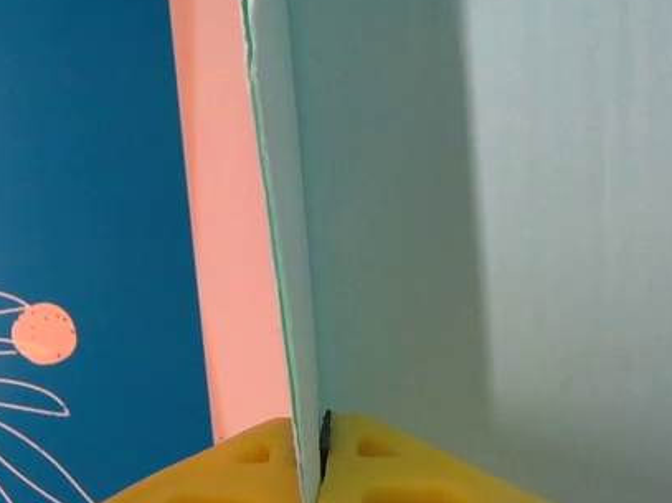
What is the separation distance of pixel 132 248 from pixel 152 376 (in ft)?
0.25

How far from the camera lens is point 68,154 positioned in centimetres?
35.1

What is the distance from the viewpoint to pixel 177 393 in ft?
1.26

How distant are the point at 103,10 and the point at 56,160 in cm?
8.6

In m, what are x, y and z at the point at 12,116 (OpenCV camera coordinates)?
(-0.177, -0.074, 0.342)

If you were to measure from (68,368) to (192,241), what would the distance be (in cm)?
10.3

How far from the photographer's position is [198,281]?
0.38m

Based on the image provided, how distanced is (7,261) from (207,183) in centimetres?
12.0

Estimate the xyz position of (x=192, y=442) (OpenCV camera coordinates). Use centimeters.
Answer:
(-8.6, 11.4, 39.3)

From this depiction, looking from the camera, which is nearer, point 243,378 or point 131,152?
point 131,152

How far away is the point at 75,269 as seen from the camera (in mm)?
363

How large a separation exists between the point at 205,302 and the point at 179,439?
0.280ft

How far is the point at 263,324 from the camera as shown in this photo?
38.4cm

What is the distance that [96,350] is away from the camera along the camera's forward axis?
37.3 centimetres

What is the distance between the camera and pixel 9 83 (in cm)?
33.9

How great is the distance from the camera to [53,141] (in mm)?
348

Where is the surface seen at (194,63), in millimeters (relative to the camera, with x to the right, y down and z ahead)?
(-79, -105, 353)

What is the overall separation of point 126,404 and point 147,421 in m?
0.02

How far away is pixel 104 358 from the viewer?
0.37 meters

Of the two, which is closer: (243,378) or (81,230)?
(81,230)
